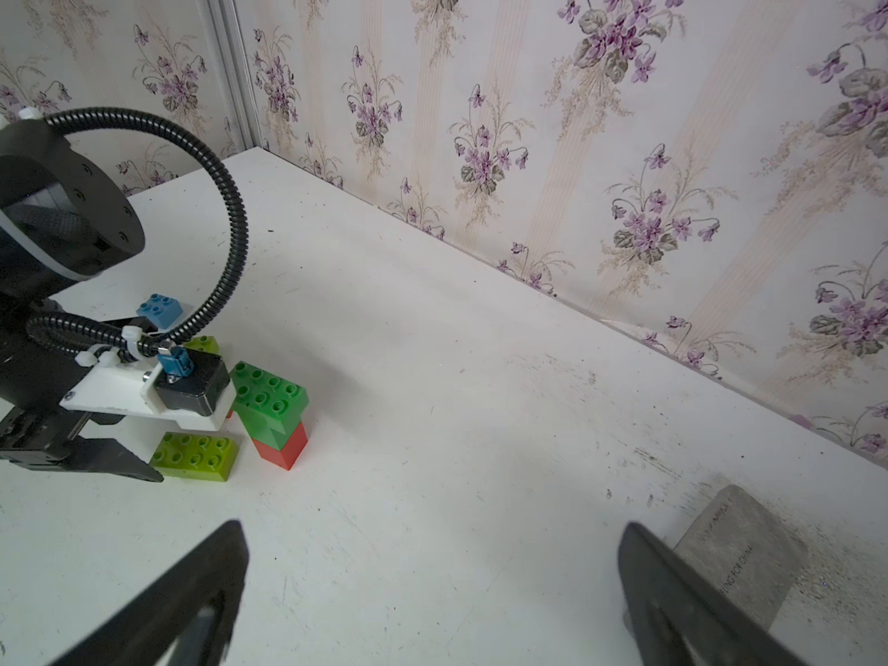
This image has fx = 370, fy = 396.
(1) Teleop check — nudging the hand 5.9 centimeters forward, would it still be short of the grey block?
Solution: Yes.
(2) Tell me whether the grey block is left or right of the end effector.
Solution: Right.
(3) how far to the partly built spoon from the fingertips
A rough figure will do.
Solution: 23 centimeters.
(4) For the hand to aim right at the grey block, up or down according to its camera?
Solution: Down.
